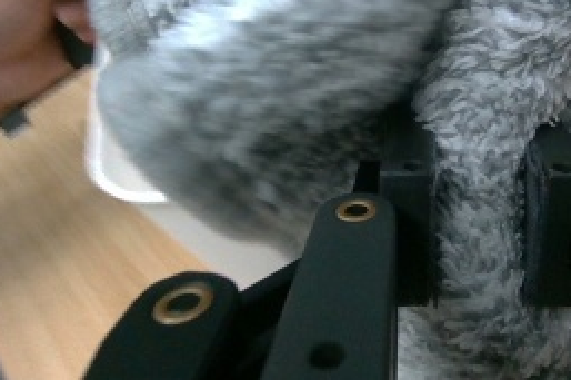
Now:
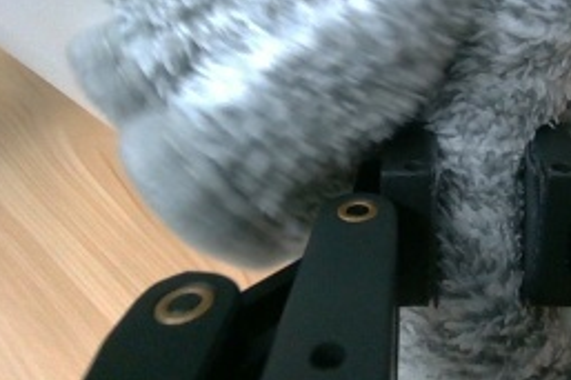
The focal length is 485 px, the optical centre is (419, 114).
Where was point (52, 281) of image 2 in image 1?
hidden
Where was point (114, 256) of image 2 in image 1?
hidden
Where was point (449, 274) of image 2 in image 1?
moved
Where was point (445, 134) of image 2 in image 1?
moved
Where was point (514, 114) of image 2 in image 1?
moved
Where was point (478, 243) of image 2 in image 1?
moved
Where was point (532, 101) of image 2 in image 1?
moved
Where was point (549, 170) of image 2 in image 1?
on the gripper
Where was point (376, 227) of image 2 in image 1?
on the gripper
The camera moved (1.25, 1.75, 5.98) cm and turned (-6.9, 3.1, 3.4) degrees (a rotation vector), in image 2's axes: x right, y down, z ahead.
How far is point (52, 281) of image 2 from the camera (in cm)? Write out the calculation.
Same point in image 1: hidden, so can't triangulate
Estimated depth ≈ 20.5 cm
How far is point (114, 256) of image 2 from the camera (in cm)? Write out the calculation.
Same point in image 1: hidden, so can't triangulate
Estimated depth ≈ 20.5 cm
